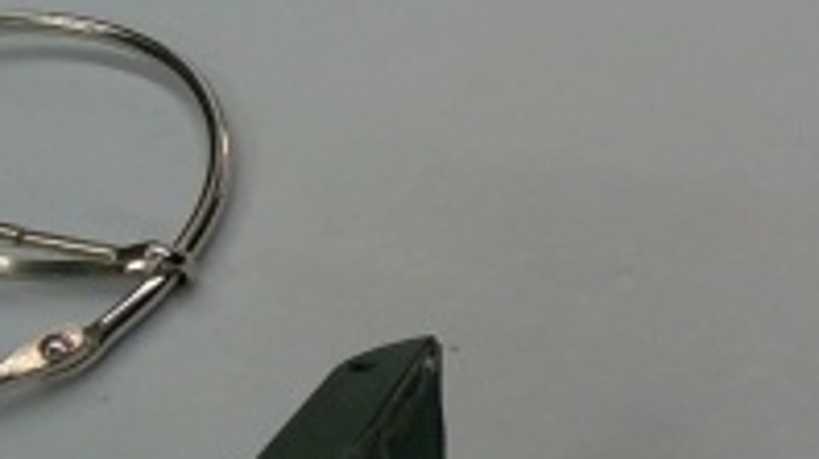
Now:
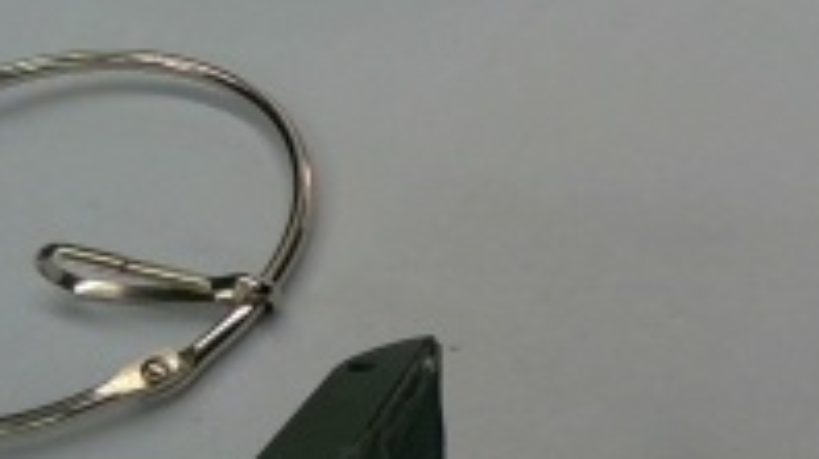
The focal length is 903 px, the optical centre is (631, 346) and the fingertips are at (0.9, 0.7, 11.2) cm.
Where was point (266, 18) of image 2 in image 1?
out of view
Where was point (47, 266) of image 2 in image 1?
out of view
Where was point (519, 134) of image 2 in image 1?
[454, 94]
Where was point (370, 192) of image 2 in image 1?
[293, 156]
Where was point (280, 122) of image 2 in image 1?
[196, 85]
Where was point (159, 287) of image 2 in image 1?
[61, 259]
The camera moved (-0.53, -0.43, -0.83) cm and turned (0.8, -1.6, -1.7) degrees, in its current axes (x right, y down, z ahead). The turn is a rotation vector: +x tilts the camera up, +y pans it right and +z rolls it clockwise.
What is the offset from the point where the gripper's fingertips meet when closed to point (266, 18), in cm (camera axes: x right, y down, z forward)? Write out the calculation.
Same point in image 1: out of view, so can't triangulate
Depth by eye ≈ 19.6 cm
Right of the camera = (x - centre x) * depth / focal length = (266 - 631) * 19.6 / 903 = -7.9 cm
Down from the camera = (y - centre y) * depth / focal length = (18 - 346) * 19.6 / 903 = -7.1 cm
From the fingertips = (right, down, depth) - fingertips = (-7.9, -7.1, 19.6) - (0.9, 0.7, 11.2) = (-8.8, -7.8, 8.4) cm
Between the fingers? no
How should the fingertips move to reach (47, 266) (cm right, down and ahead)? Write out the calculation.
Same point in image 1: out of view, so can't triangulate
Depth by eye ≈ 14.7 cm
Right of the camera = (x - centre x) * depth / focal length = (47 - 631) * 14.7 / 903 = -9.5 cm
Down from the camera = (y - centre y) * depth / focal length = (266 - 346) * 14.7 / 903 = -1.3 cm
From the fingertips = (right, down, depth) - fingertips = (-9.5, -1.3, 14.7) - (0.9, 0.7, 11.2) = (-10.4, -2.0, 3.5) cm
Between the fingers? no
